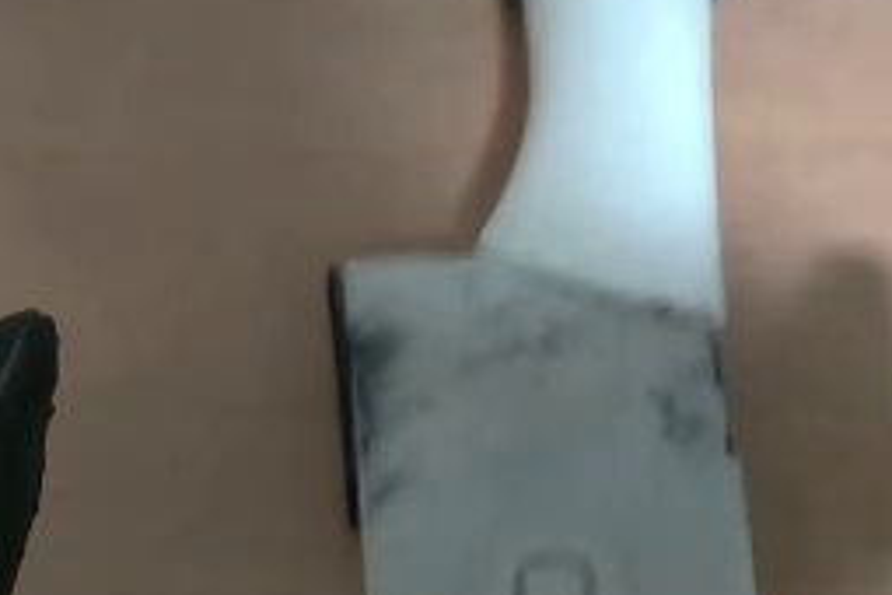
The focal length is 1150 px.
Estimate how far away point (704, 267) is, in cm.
13.7
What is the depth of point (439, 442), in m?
0.128
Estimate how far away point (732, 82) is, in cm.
15.9
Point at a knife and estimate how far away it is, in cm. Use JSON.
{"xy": [543, 474], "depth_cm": 12.7}
